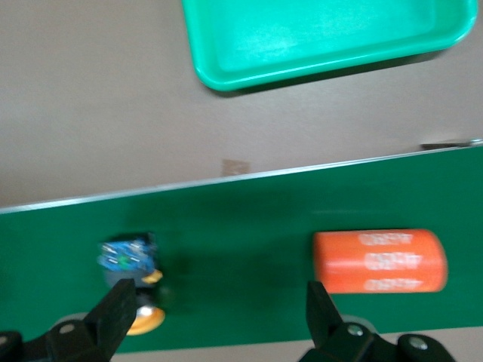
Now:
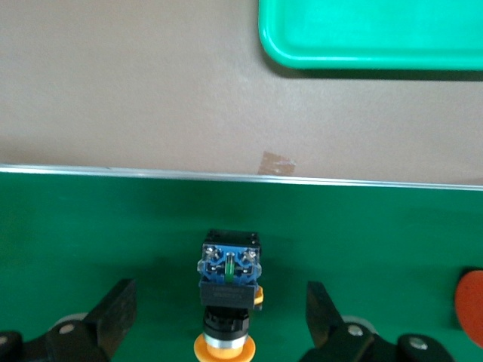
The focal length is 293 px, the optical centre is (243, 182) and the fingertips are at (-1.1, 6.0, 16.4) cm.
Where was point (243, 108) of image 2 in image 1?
[198, 128]
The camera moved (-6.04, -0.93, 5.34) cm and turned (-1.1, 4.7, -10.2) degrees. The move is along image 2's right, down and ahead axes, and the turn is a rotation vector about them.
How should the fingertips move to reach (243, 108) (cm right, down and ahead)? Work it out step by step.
In image 1: (198, 128)
Lens distortion: small
With the camera's turn undone = (198, 128) rotated by (1.1, -4.7, 10.2) degrees = (184, 112)
Shift in x = 184 − 243 = -59 px
Pixels from centre = 184 − 243 = -59 px
Depth = (focal length × move right − pixels from centre × move ahead) / shift = (293 × (-6.04) − (-59) × 5.34) / (-59) = (-1769.72 − (-315.06)) / (-59) = -1454.66 / (-59) = 24.7 cm
Right of the camera = (x − centre x) × depth / focal length = (243 − 243) × 24.7 / 293 = 0.0 cm
Down from the camera = (y − centre y) × depth / focal length = (108 − 182) × 24.7 / 293 = -6.2 cm
From the fingertips = (right, down, depth) − fingertips = (0.0, -6.2, 24.7) − (-1.1, 6.0, 16.4) = (1.1, -12.2, 8.3) cm
Between the fingers? no
